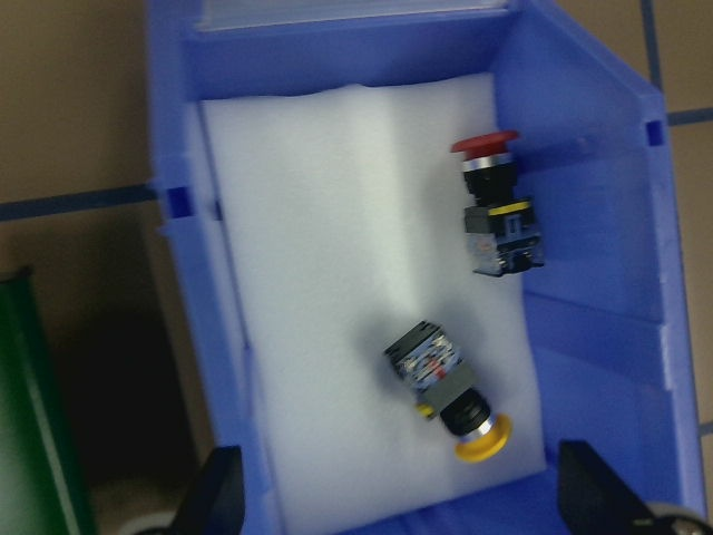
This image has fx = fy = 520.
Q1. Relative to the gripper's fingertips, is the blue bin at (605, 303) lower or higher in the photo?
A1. higher

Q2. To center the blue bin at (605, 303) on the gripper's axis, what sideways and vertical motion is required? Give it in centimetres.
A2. right by 11.0 cm / up by 2.9 cm

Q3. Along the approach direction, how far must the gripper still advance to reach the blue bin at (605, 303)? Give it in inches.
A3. 4.0 in

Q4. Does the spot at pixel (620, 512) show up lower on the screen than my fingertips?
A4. yes

